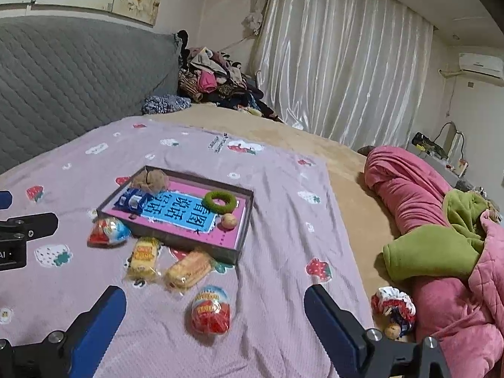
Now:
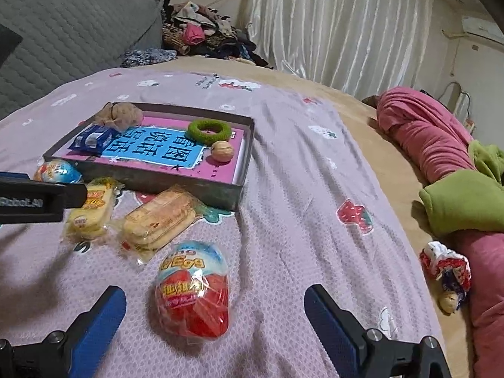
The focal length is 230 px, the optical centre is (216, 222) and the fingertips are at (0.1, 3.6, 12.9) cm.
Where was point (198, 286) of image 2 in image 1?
[216, 307]
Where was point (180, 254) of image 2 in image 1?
[206, 292]
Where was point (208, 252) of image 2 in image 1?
[220, 291]
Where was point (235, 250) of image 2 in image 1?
[234, 291]
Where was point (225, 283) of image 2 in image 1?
[228, 307]
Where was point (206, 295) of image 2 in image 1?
[219, 312]
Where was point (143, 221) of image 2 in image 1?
[182, 271]
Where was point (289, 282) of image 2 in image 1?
[265, 312]
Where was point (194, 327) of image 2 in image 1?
[213, 327]
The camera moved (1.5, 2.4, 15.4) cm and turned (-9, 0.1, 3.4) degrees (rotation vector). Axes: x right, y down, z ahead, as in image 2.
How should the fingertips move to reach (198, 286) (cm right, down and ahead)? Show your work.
Match in image 1: (216, 307)
Lens distortion: small
Without the rotation = (216, 307) rotated by (9, -0.1, -3.4) degrees = (219, 268)
Shift in x = 219 - 198 = 21 px
Pixels from centre = 219 - 216 = 3 px
Depth = (focal length * move right - pixels from centre * move ahead) / shift = (230 * 1.5 - 3 * 15.4) / 21 = (345 - 46.2) / 21 = 298.8 / 21 = 14.2 cm
Right of the camera = (x - centre x) * depth / focal length = (198 - 216) * 14.2 / 230 = -1.1 cm
Down from the camera = (y - centre y) * depth / focal length = (286 - 222) * 14.2 / 230 = 4.0 cm
Offset = (right, down, depth) - fingertips = (-1.1, 4.0, 14.2) - (0.1, 3.6, 12.9) = (-1.2, 0.4, 1.3) cm
Between the fingers? maybe
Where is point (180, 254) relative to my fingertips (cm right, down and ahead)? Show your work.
Match in image 1: (206, 292)
Lens distortion: small
Without the rotation = (206, 292) rotated by (9, -0.1, -3.4) degrees = (209, 255)
Shift in x = 209 - 180 = 29 px
Pixels from centre = 209 - 216 = -7 px
Depth = (focal length * move right - pixels from centre * move ahead) / shift = (230 * 1.5 - (-7) * 15.4) / 29 = (345 - (-107.8)) / 29 = 452.8 / 29 = 15.6 cm
Right of the camera = (x - centre x) * depth / focal length = (180 - 216) * 15.6 / 230 = -2.4 cm
Down from the camera = (y - centre y) * depth / focal length = (254 - 222) * 15.6 / 230 = 2.2 cm
Offset = (right, down, depth) - fingertips = (-2.4, 2.2, 15.6) - (0.1, 3.6, 12.9) = (-2.5, -1.4, 2.7) cm
Between the fingers? no
